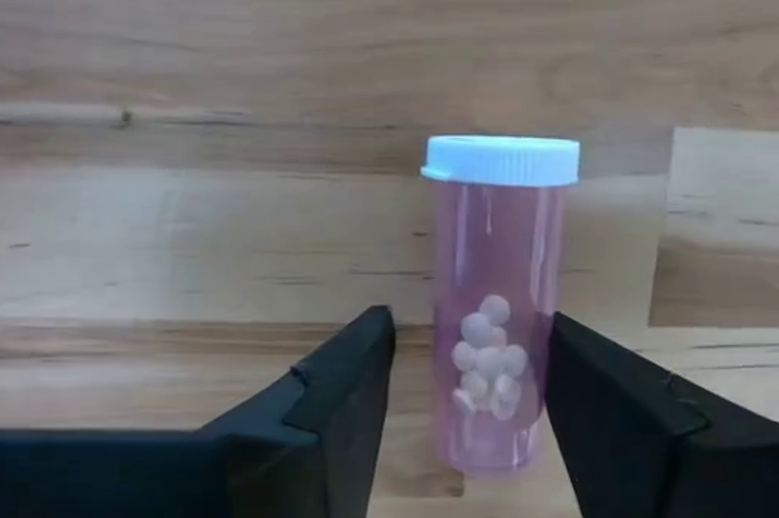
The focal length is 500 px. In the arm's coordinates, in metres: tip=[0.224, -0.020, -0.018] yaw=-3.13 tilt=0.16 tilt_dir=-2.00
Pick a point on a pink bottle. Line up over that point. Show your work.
Pink bottle: at (496, 308)
Where the gripper would land: (472, 334)
Offset right in the image: about 0.001 m
Offset up in the image: about 0.012 m
Image right, in the arm's axes = (cos(yaw), sin(yaw)) = (cos(-3.13), sin(-3.13)) = (-1.000, -0.012)
Image up, in the arm's axes = (-sin(yaw), cos(yaw)) = (0.012, -1.000)
Move = offset right * image right + offset up * image up = 0.001 * (-1.000, -0.012) + 0.012 * (0.012, -1.000) = (-0.001, -0.012) m
Target = tip + move = (0.224, -0.020) + (-0.001, -0.012) = (0.223, -0.032) m
Length of the move = sqrt((-0.001)^2 + (-0.012)^2) = 0.012 m
Lined up before the move (within 0.02 m)? 0.012 < 0.02, so yes
